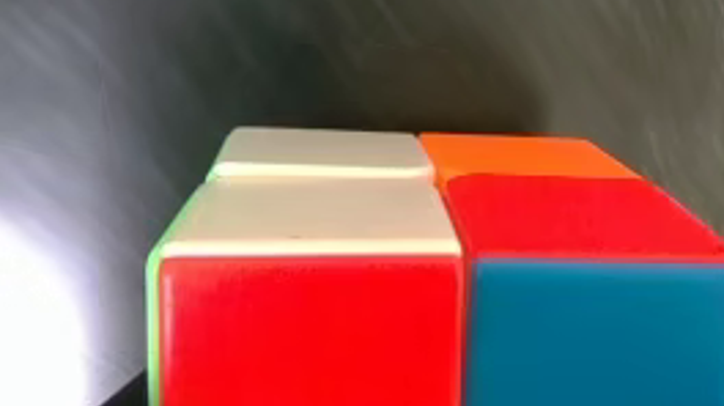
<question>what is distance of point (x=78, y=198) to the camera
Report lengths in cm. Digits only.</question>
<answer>13</answer>
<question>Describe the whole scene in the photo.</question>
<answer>A close-up view shows a blocky puzzle cube with white, orange, red and blue faces and a green edge on its left side. Behind it is a dark grey, streaky surface that looks like brushed metal. A bright white glare shows at the lower left.</answer>
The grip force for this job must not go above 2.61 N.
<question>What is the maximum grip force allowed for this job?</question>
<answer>The maximum grip force allowed is 2.61 N.</answer>
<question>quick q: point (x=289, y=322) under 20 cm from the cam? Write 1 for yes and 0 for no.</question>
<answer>1</answer>
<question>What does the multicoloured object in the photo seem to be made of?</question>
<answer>It seems to be made of smooth, glossy plastic.</answer>
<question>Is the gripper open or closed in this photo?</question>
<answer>Can't tell from this view</answer>
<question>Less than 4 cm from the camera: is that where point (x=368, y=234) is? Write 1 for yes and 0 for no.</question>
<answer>0</answer>
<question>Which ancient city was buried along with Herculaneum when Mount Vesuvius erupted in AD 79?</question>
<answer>The city of Pompeii was buried in that eruption.</answer>
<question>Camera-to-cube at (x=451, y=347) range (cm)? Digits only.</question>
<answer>7</answer>
